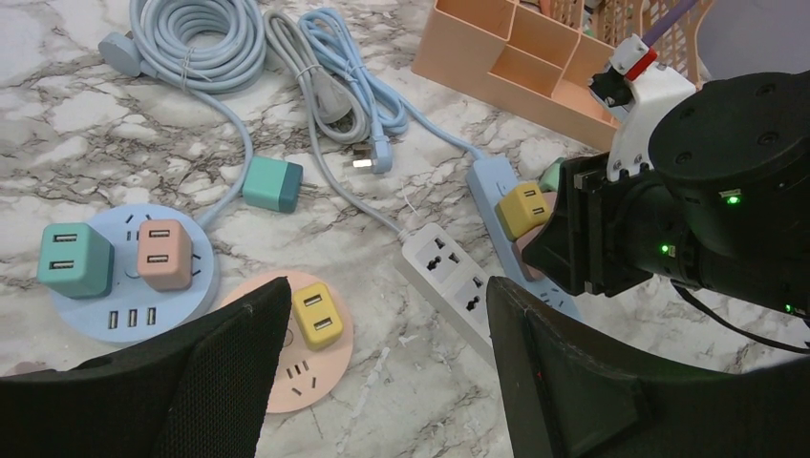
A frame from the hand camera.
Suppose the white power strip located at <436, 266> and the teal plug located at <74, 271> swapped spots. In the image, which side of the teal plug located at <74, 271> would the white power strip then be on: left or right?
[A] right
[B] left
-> B
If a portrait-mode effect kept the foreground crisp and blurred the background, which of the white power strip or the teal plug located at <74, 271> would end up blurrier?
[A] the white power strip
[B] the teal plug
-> A
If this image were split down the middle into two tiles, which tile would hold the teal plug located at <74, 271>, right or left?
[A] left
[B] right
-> A
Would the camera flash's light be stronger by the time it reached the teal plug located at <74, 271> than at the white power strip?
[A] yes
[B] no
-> A
